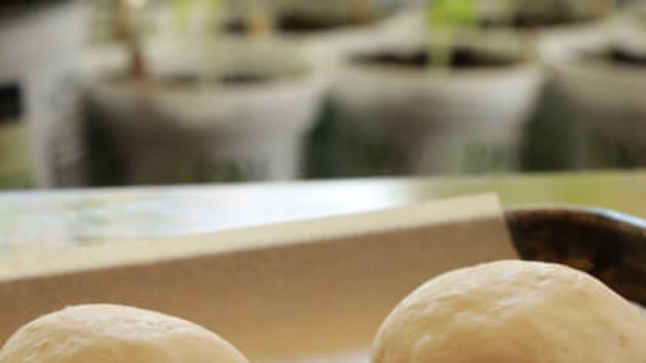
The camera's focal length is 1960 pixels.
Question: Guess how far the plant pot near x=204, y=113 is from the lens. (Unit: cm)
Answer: About 94.3 centimetres from the camera.

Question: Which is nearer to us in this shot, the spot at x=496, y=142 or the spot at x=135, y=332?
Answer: Looks like the spot at x=135, y=332.

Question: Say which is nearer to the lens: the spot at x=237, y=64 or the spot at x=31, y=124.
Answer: The spot at x=31, y=124 is nearer.

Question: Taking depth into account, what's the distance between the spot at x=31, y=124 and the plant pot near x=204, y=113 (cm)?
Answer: The distance is about 10.3 centimetres.

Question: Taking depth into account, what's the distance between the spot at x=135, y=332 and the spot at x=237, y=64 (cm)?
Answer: I get 49.9 centimetres.

